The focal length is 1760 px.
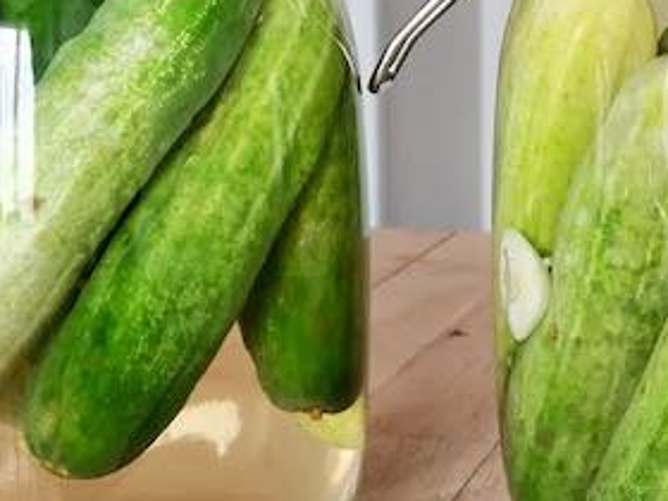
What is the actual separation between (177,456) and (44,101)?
0.10m

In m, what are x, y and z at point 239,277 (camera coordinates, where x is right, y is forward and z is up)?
(-0.03, 0.48, -0.01)

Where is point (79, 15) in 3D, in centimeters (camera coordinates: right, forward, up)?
(-7, 47, 6)

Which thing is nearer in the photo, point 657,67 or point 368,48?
point 657,67

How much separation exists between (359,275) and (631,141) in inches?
4.3

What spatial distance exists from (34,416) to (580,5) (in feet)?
0.60

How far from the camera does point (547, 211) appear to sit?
0.48m

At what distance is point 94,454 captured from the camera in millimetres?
477

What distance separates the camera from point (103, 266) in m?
0.47

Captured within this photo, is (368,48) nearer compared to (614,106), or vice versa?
(614,106)

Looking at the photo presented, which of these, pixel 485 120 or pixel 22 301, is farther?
pixel 485 120

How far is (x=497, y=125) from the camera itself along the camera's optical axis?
51 cm

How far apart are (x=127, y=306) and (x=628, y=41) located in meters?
0.15

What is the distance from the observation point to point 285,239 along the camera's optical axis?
0.50 meters

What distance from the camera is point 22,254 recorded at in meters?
0.46

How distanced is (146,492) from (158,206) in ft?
0.27

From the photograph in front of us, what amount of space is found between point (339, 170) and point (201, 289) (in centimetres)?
6

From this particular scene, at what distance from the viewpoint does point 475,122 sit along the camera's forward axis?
3.74 metres

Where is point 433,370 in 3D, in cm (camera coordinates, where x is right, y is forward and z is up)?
(5, 84, -6)

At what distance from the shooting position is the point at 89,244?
18.4 inches

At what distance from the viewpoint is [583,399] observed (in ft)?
1.55
